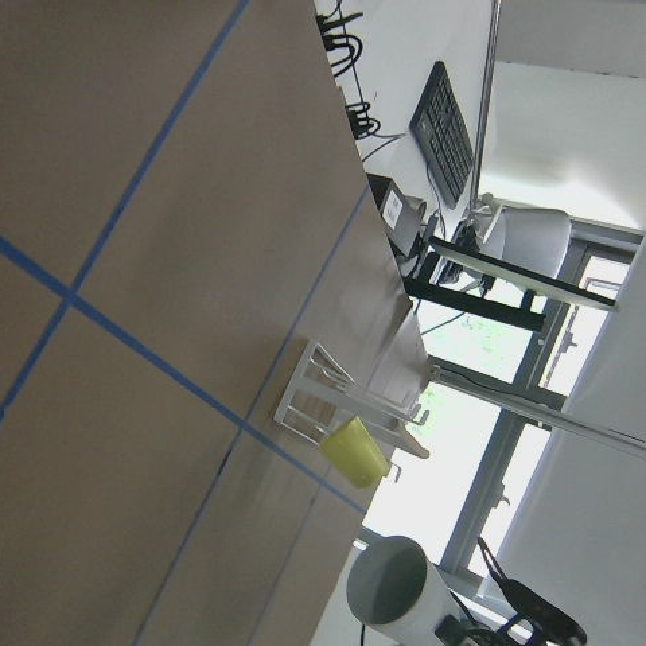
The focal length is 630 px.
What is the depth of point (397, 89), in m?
1.138
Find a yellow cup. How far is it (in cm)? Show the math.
Location: (349, 447)
Endpoints: (336, 431), (374, 481)
Apparent size = sqrt((374 - 336)^2 + (481 - 431)^2) = 63 px
True size ≈ 8.6 cm
Distance from the camera = focal length * true size / apparent size = 630 * 8.6 / 63 = 86.0 cm
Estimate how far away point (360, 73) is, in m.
1.008
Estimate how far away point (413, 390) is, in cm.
152.8
